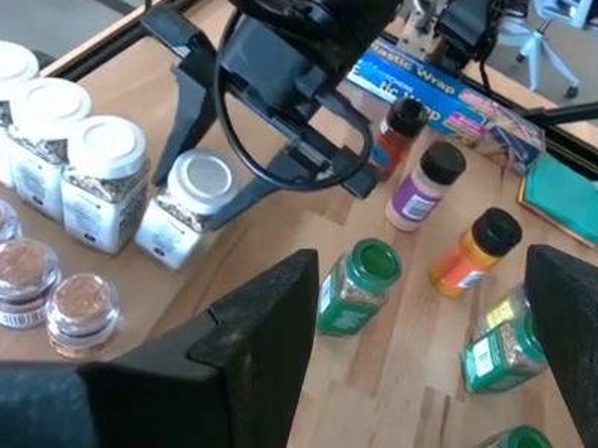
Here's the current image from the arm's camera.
(1) I'm teleoperating. How do I nudge the gripper in its own frame to get to the green-lidded jar at (364,273)?
Solution: left by 0.7 in, then down by 5.5 in, then forward by 9.3 in
(2) How far away along the pointing direction is the white-capped spice jar at (176,237) from the gripper fingertips?
Solution: 8.4 in
